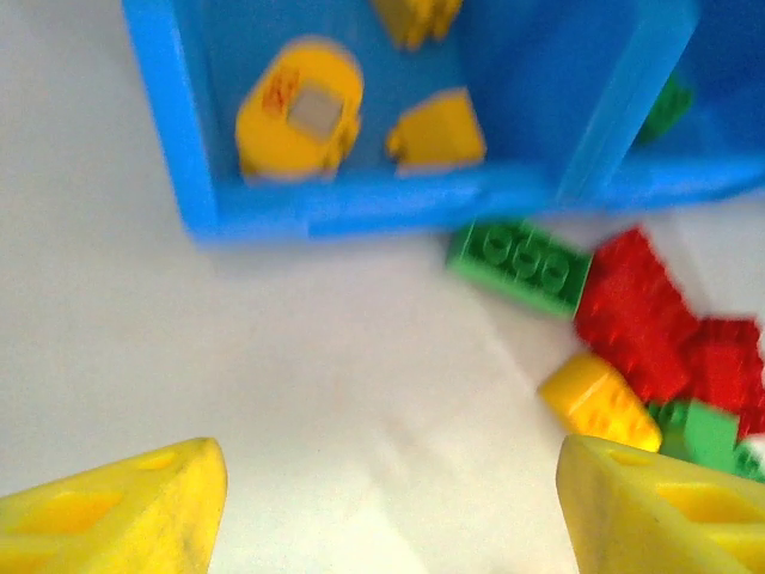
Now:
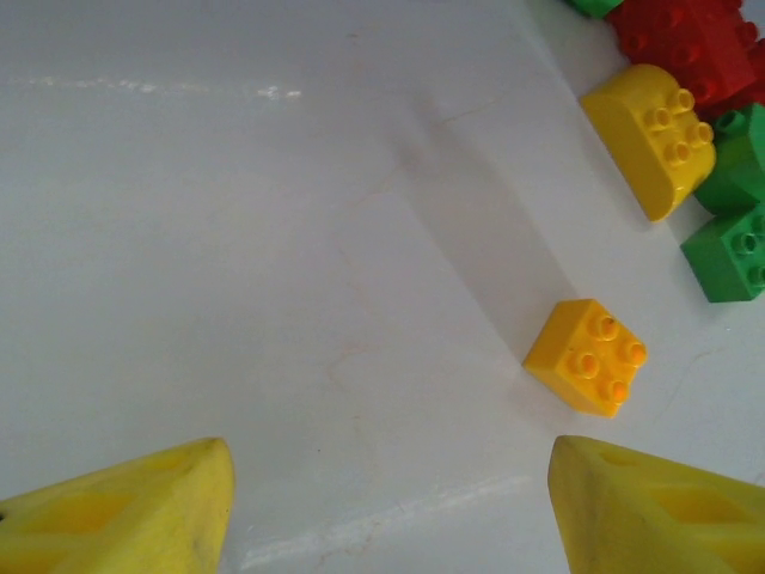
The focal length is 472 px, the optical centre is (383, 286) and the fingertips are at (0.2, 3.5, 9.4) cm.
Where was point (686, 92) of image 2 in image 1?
[630, 391]
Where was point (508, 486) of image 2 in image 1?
out of view
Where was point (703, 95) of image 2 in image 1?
[644, 392]
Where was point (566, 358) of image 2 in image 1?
out of view
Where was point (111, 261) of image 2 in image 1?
out of view
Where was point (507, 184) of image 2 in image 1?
[470, 483]
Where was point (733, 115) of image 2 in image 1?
[672, 411]
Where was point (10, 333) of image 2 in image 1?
out of view
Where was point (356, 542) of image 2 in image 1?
out of view
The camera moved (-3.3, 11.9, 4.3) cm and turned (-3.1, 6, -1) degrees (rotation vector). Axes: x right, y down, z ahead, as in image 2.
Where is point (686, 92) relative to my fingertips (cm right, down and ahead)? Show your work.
Same point in image 1: (630, 391)
Lens distortion: small
With the camera's turn undone = (630, 391) rotated by (3.1, -6, 1) degrees = (566, 364)
Shift in y = 364 - 92 = 272 px
Pixels from centre = 364 - 286 = 78 px
Depth = (focal length × move down - pixels from centre × move ahead) / shift = (472 × 11.9 - 78 × 4.3) / 272 = (5616.8 - 335.4) / 272 = 5281.4 / 272 = 19.4 cm
Right of the camera ≈ 12.7 cm
Down from the camera ≈ -8.1 cm
From the fingertips = (right, down, depth) - fingertips = (12.7, -8.1, 19.4) - (0.2, 3.5, 9.4) = (12.5, -11.6, 10.0) cm
Between the fingers? no
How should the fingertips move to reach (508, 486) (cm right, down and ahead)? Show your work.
Same point in image 1: out of view, so can't triangulate
Depth by eye ≈ 17.1 cm
Right of the camera = (x - centre x) × depth / focal length = (508 - 383) × 17.1 / 472 = 4.5 cm
Down from the camera = (y - centre y) × depth / focal length = (486 - 286) × 17.1 / 472 = 7.2 cm
From the fingertips = (right, down, depth) - fingertips = (4.5, 7.2, 17.1) - (0.2, 3.5, 9.4) = (4.3, 3.7, 7.7) cm
Between the fingers? no
